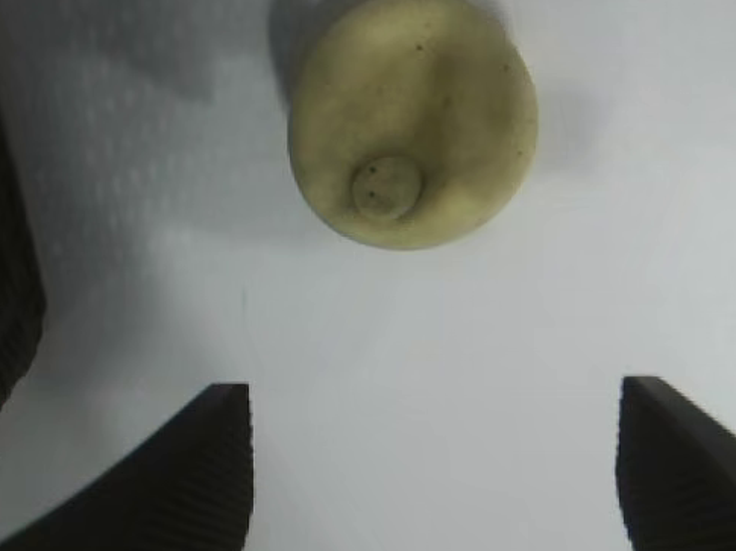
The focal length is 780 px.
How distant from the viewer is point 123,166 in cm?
23.0

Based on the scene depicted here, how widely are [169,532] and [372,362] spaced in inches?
5.89

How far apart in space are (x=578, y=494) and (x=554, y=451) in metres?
0.017

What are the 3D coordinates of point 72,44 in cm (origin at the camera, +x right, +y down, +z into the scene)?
(-8.2, -6.4, 22.1)

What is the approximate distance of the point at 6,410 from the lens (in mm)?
262

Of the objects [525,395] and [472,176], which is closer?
[472,176]

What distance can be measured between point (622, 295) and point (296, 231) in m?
0.096

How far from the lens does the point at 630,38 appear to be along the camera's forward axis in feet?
0.640

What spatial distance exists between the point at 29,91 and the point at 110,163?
0.029 m

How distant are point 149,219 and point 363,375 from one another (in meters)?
0.079

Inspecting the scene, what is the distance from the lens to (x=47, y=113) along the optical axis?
22.8 centimetres

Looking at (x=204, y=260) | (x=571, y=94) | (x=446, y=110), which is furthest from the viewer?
(x=204, y=260)

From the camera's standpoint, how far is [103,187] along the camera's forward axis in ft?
0.765

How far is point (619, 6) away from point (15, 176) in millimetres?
176

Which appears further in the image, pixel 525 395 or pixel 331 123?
pixel 525 395

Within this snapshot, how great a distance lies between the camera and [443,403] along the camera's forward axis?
239mm

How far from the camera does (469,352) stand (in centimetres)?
23.2

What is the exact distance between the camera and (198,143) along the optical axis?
22.4 centimetres

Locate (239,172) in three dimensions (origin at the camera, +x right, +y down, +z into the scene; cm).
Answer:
(-3.7, -3.0, 22.5)

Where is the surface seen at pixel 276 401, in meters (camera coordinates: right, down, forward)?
(-0.028, 0.039, 0.248)

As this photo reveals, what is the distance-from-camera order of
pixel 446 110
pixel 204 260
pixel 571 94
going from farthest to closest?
pixel 204 260 → pixel 571 94 → pixel 446 110

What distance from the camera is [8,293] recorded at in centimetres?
22.2

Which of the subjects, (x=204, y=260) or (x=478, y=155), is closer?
(x=478, y=155)
